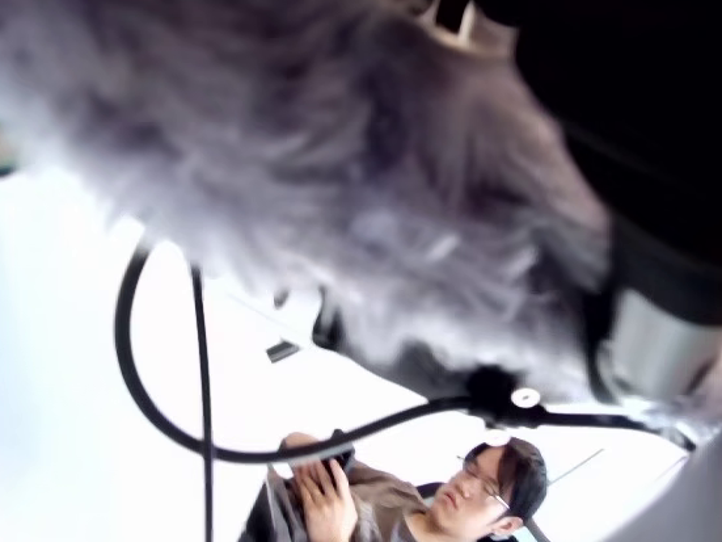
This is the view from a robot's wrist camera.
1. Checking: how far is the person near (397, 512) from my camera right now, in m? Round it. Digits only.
1.02
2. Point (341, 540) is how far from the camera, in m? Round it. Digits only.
0.81
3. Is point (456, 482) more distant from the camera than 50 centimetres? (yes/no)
yes
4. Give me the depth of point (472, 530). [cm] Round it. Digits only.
100
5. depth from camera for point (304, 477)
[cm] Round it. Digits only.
84
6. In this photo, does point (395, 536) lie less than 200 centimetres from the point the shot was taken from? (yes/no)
yes
